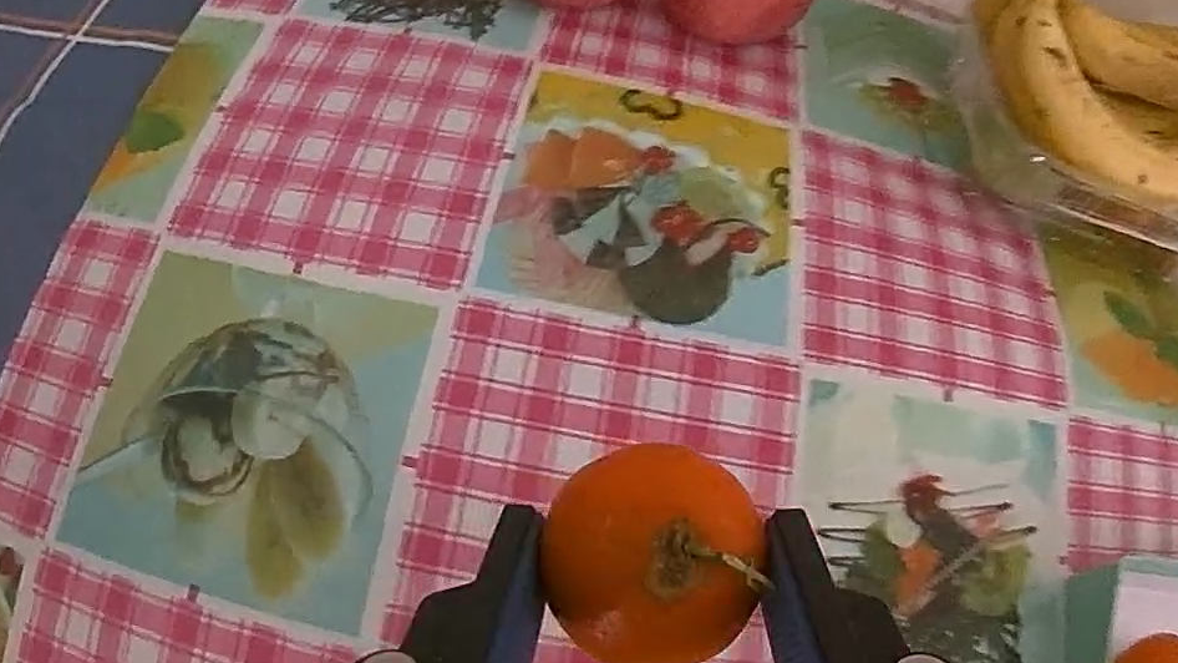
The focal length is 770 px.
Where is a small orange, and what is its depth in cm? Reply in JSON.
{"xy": [655, 541], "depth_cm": 10.2}
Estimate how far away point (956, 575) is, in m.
0.249
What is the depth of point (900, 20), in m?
0.399
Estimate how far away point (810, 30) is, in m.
0.379
